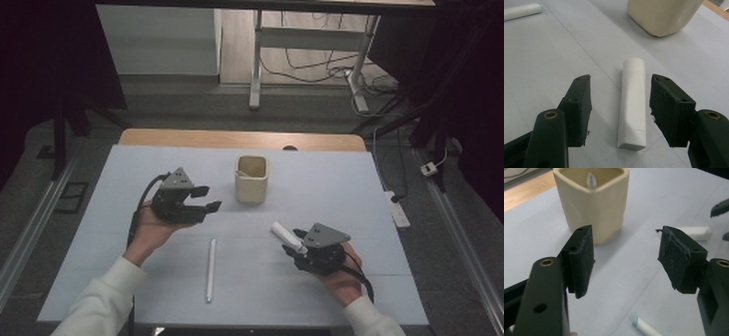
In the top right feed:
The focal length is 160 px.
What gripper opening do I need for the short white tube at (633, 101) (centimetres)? 2.2 centimetres wide.
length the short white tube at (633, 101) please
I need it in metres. Around 0.089 metres long.
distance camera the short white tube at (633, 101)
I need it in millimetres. 143 millimetres from the camera.
